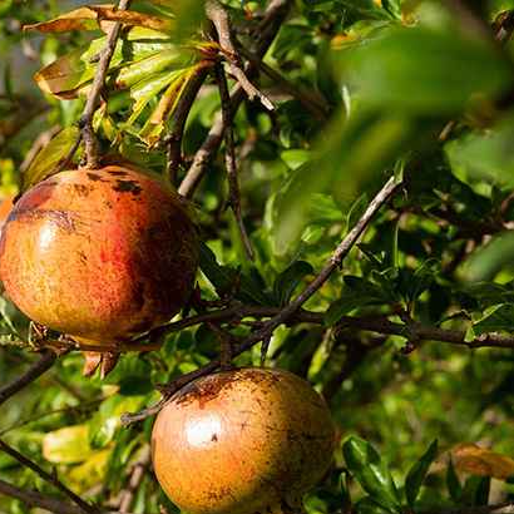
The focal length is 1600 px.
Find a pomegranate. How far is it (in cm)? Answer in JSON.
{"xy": [99, 257], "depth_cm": 64.9}
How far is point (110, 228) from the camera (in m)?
0.650
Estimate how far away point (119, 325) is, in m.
0.665
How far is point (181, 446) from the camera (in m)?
0.685
